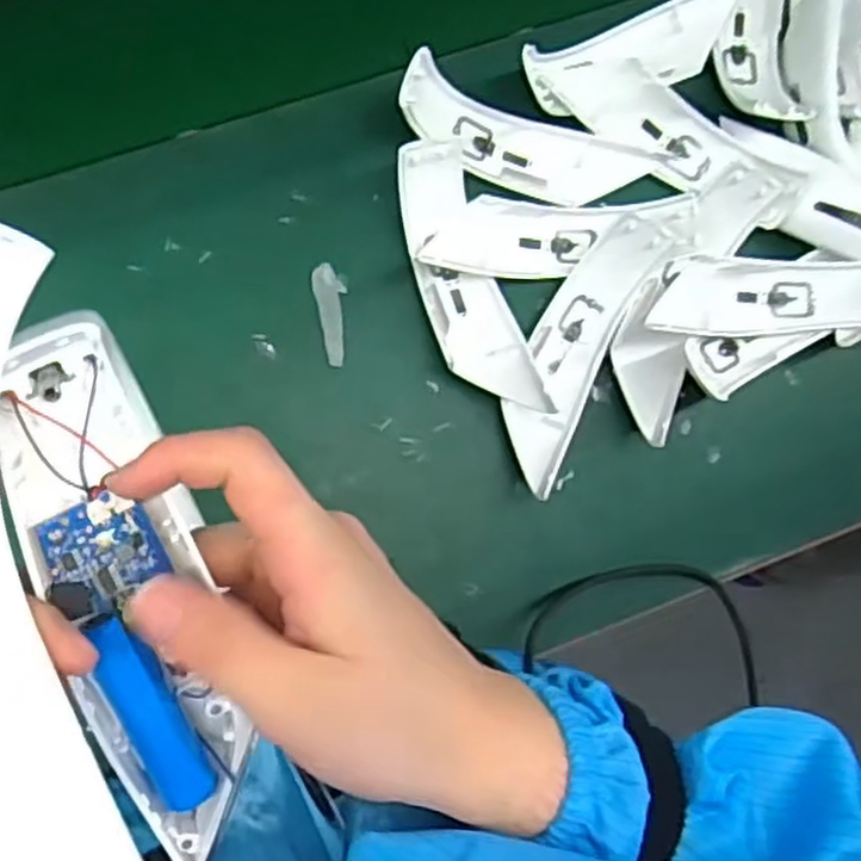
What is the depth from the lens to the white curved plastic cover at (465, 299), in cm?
54.4
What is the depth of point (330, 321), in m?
0.552
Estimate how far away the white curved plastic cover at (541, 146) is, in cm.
55.3
